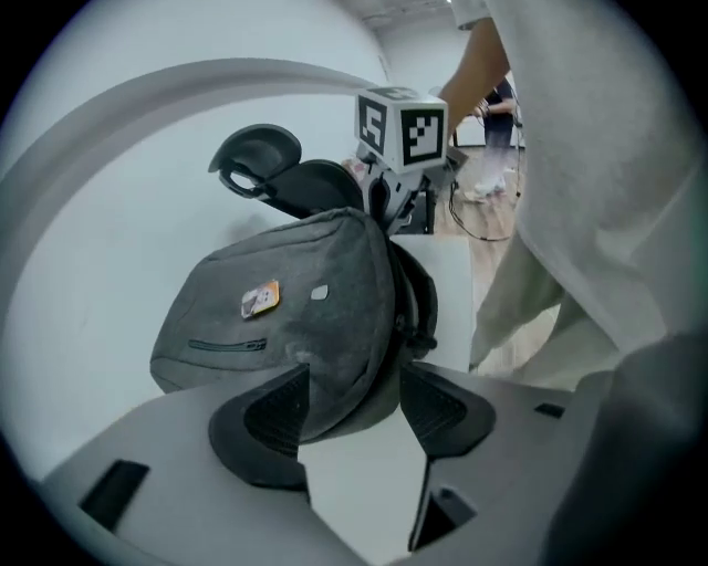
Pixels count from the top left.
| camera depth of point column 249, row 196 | 0.377m |
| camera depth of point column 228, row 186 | 0.336m |
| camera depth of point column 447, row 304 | 0.171m |
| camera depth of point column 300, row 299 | 0.150m |
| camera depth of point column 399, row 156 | 0.121m |
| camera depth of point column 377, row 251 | 0.156m |
